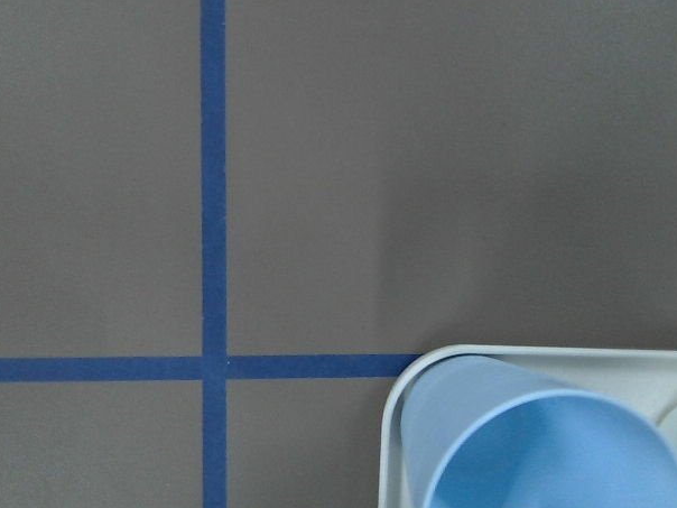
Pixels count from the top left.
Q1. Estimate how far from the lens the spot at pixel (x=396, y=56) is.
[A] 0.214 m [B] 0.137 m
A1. [A] 0.214 m

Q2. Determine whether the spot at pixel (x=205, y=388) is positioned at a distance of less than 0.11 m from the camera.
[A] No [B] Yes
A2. [A] No

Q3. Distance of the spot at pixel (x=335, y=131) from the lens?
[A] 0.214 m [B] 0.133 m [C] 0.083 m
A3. [A] 0.214 m

